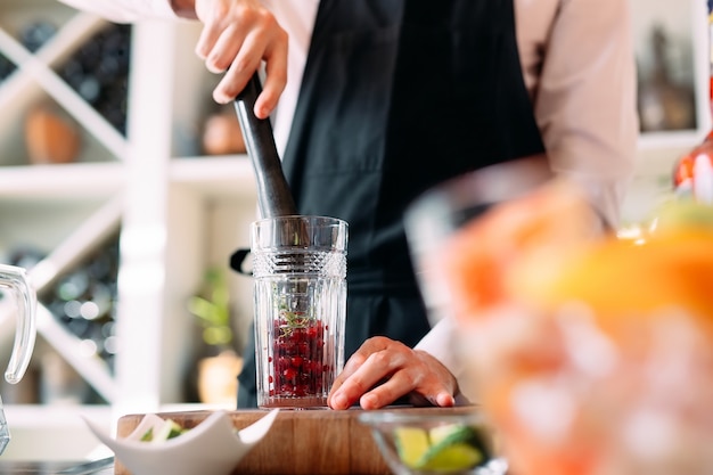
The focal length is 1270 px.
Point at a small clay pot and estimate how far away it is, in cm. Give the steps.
Location: (50, 138)
Opposite edges: (27, 115), (74, 161)
Size in the image = sqrt((74 - 27)^2 + (161 - 115)^2) = 66 px
Real size ≈ 10.9 cm
Depth = focal length * real size / size in the image = 1270 * 10.9 / 66 = 209.7 cm
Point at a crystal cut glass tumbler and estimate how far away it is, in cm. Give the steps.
Location: (298, 309)
Opposite edges: (294, 407), (301, 215)
Size in the image = sqrt((301 - 294)^2 + (407 - 215)^2) = 192 px
Real size ≈ 14.9 cm
Depth = focal length * real size / size in the image = 1270 * 14.9 / 192 = 98.6 cm
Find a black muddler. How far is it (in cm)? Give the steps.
Location: (263, 155)
Opposite edges: (245, 87), (280, 215)
Size in the image = sqrt((280 - 245)^2 + (215 - 87)^2) = 133 px
Real size ≈ 10.8 cm
Depth = focal length * real size / size in the image = 1270 * 10.8 / 133 = 103.1 cm
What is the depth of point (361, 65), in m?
1.283
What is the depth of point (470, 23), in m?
1.280
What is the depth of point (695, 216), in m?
0.555
